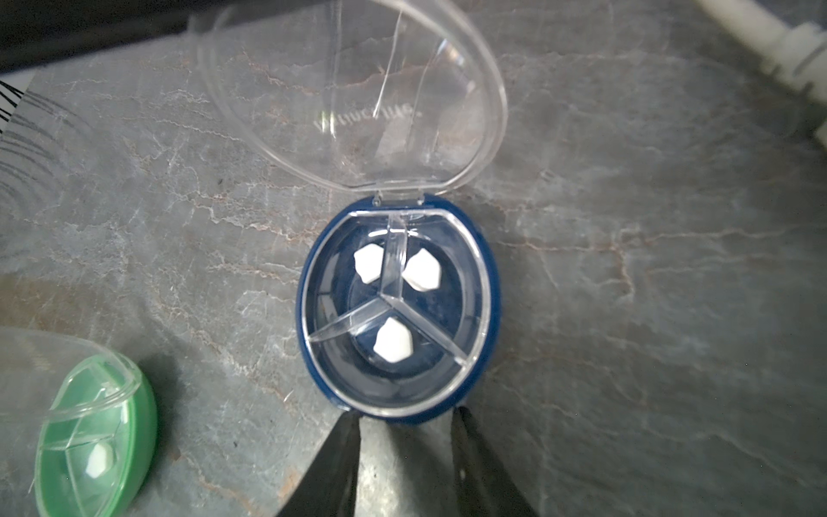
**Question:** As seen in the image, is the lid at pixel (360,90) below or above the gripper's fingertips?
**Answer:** above

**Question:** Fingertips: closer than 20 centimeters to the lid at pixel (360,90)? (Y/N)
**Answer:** Y

